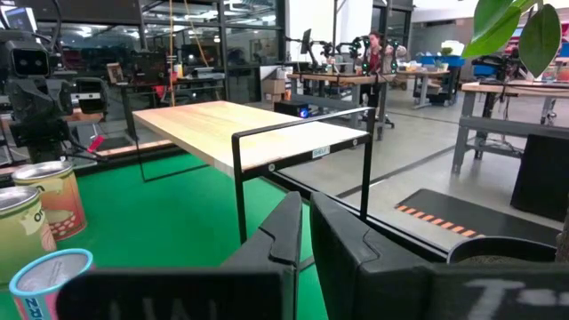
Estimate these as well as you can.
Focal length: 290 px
Camera-wise, point (76, 84) or point (286, 158), which is closer?
A) point (286, 158) B) point (76, 84)
-> A
Depth reading at point (357, 90)?
A) 1.85 metres B) 5.50 metres C) 3.19 metres
-> C
distance camera point (340, 33)
A) 3.90 metres B) 1.55 metres C) 6.18 metres D) 2.46 metres
-> A
What distance is point (248, 163) from the camera at?
A) 0.92 metres B) 0.28 metres C) 0.15 metres D) 0.50 metres
-> B
